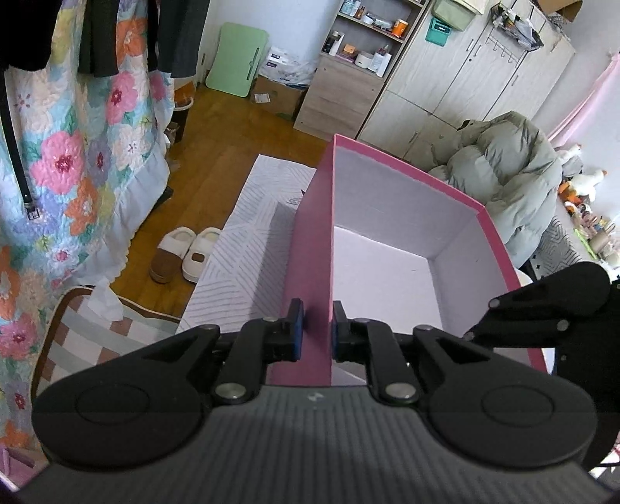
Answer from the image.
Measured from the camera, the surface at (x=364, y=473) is 3.5cm away.
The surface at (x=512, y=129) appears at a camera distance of 86.5cm.
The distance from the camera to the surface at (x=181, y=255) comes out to 99.4cm.
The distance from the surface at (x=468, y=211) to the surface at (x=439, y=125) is 185.4cm.
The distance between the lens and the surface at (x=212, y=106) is 186.1cm.
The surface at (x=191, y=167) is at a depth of 137.5cm.
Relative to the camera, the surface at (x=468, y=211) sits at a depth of 30.8cm.
